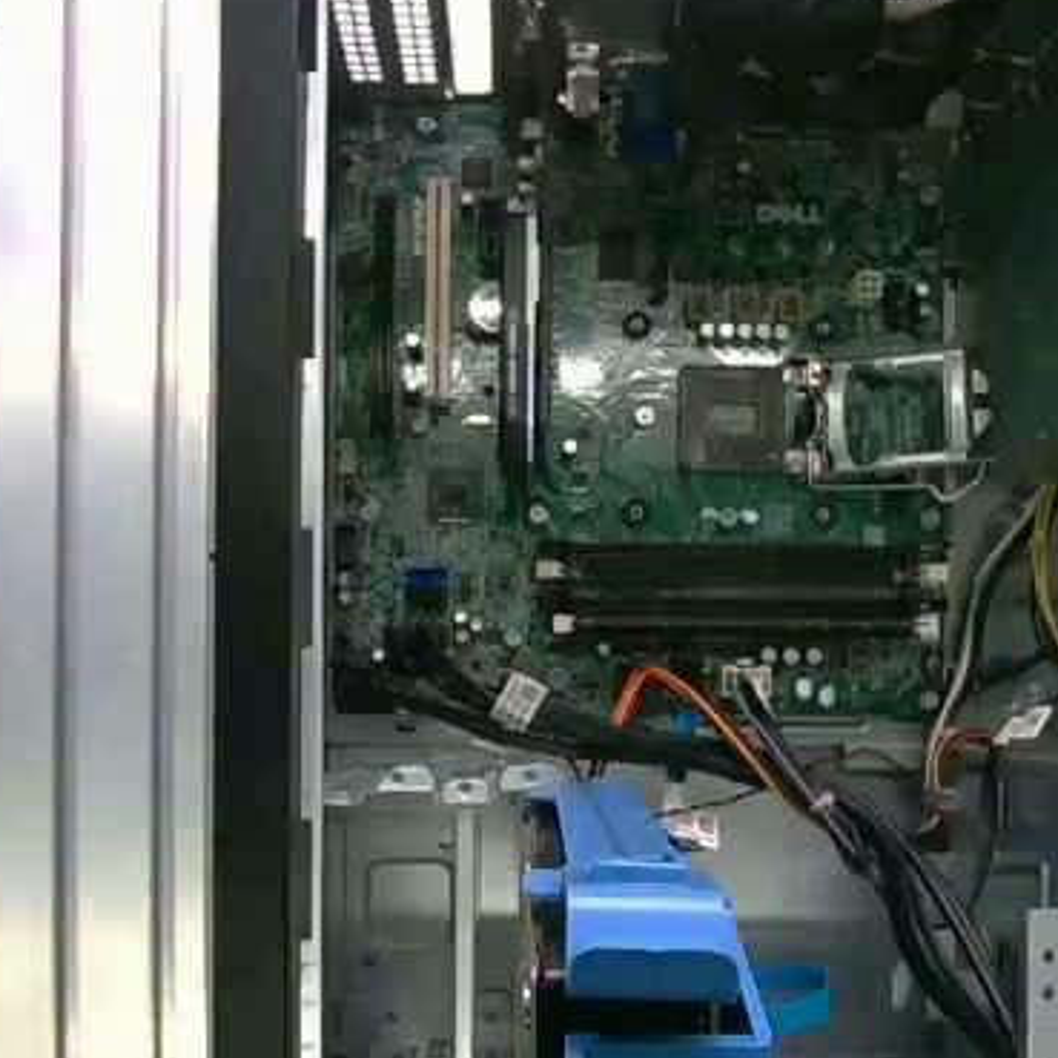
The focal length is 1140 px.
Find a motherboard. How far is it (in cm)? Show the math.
Position in the image: (652, 402)
Edge pixels: (639, 662), (659, 117)
Size in pixels = sqrt((659 - 639)^2 + (662 - 117)^2) = 545 px
Real size: about 20.7 cm
Distance from the camera = focal length * real size / size in pixels = 1140 * 20.7 / 545 = 43.3 cm
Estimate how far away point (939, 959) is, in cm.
37.8
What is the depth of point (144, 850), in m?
0.47
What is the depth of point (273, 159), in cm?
29.5
